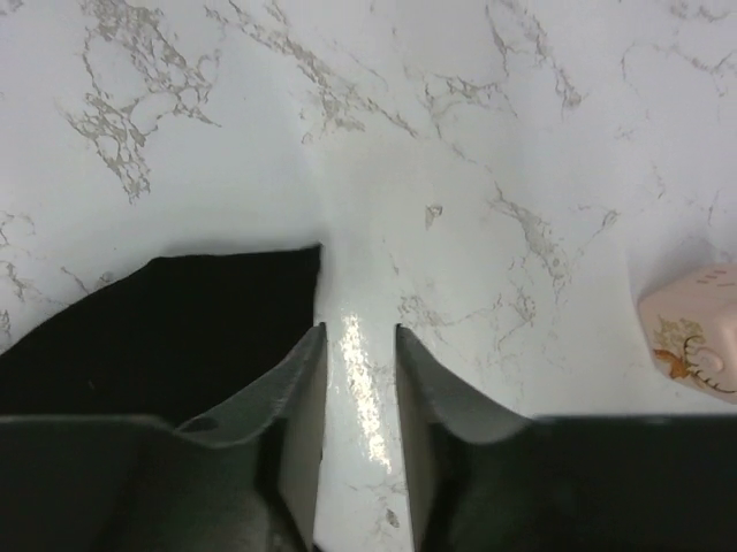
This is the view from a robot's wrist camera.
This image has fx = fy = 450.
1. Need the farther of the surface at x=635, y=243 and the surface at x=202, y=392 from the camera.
the surface at x=635, y=243
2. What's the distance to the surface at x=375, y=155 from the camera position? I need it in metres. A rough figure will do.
about 0.24 m
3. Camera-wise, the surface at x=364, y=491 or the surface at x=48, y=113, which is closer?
the surface at x=48, y=113
